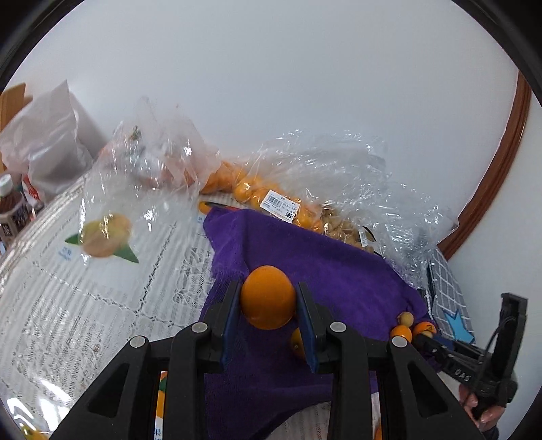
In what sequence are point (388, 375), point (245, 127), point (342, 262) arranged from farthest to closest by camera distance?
point (245, 127), point (342, 262), point (388, 375)

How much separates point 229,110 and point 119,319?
35.7 centimetres

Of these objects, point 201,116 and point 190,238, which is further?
point 201,116

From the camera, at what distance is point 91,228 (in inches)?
5.87

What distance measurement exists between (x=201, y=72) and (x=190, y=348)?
0.401 meters

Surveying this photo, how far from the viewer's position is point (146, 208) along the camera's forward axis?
0.697 ft

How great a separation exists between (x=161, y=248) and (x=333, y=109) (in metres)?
0.368

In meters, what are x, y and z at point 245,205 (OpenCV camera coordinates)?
(-0.036, -0.048, 0.338)

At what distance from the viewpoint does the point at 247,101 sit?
31.7 cm

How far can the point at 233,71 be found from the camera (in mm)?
280

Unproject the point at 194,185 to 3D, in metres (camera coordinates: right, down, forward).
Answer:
(-0.098, -0.066, 0.263)

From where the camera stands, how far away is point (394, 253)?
0.342m

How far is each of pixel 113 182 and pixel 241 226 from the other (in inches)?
6.17

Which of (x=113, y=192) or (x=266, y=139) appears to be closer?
(x=113, y=192)

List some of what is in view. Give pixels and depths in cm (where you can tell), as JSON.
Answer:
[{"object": "white lace-patterned tablecloth", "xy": [102, 297]}, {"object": "purple towel", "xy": [321, 270], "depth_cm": 27.9}]

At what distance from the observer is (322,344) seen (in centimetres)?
7.1

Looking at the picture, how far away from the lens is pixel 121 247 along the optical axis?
16.8cm

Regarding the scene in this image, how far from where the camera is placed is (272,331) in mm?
171
